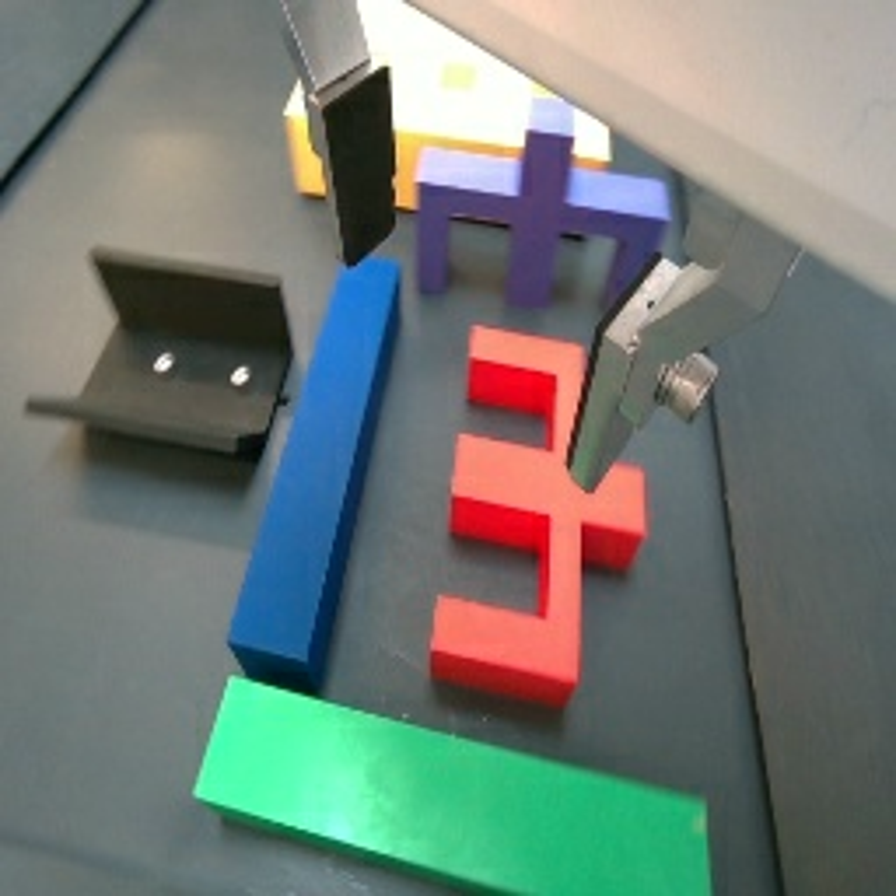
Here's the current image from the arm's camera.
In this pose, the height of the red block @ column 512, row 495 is 3cm.
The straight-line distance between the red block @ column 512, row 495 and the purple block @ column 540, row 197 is 14cm.
